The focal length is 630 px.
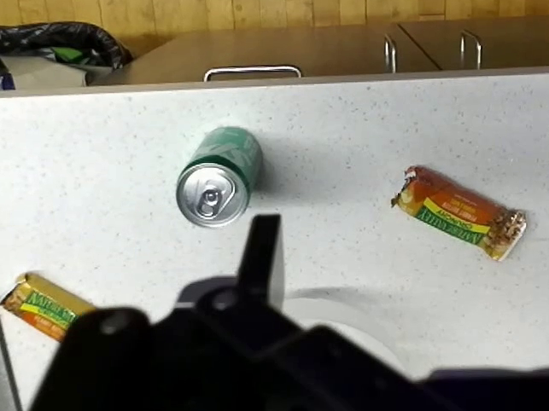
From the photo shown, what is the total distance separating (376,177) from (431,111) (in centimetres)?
7.9

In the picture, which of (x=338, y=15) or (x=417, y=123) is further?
(x=338, y=15)

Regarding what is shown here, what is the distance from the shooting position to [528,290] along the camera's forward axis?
1.981 ft

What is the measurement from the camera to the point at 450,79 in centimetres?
53.4

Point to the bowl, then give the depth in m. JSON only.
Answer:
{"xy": [341, 312], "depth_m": 0.606}

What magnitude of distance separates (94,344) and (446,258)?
0.530 meters

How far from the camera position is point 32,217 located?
0.608 metres

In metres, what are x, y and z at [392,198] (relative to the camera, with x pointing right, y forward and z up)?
(0.110, 0.575, 0.007)

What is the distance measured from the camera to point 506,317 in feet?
2.023

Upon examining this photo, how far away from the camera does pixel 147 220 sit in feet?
1.972

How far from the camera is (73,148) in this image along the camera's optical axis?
58.2cm

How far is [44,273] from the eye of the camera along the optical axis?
626 millimetres

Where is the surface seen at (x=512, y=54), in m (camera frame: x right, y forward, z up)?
(0.307, 0.776, 0.196)

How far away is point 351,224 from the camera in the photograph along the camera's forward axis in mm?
593

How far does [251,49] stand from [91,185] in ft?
1.629

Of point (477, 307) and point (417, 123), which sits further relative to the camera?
point (477, 307)

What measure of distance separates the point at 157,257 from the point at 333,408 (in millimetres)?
543

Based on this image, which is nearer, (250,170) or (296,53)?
(250,170)
